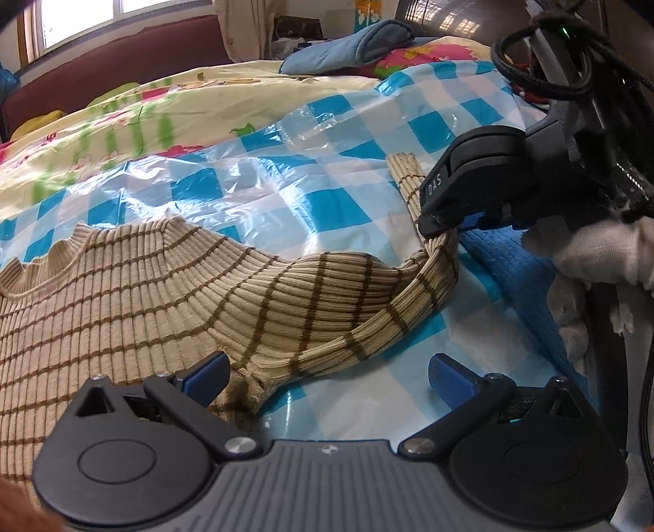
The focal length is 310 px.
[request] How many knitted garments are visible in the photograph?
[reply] One
[request] Give me the range from the camera to the dark red headboard located at (123,61).
[reply] ~1141mm.
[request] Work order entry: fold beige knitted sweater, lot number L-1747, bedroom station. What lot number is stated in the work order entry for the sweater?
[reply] L-1747
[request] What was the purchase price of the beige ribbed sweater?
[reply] The photograph cannot show this.
[request] camera to the blue folded cloth located at (360,45) distance pls
[reply] ~525mm.
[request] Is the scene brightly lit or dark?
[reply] Brightly lit
